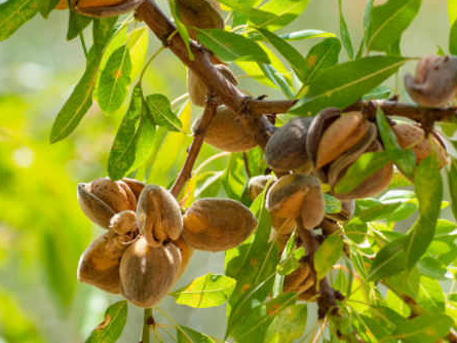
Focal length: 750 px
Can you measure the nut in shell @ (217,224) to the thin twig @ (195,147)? 49 mm
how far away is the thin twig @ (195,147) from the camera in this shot 387 mm
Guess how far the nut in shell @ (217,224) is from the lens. 360 mm
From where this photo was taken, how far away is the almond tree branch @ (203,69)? 379 mm
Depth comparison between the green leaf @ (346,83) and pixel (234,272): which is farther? pixel (234,272)
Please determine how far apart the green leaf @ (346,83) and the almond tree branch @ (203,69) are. 91 mm
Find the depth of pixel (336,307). 339 mm
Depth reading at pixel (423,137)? 320 mm
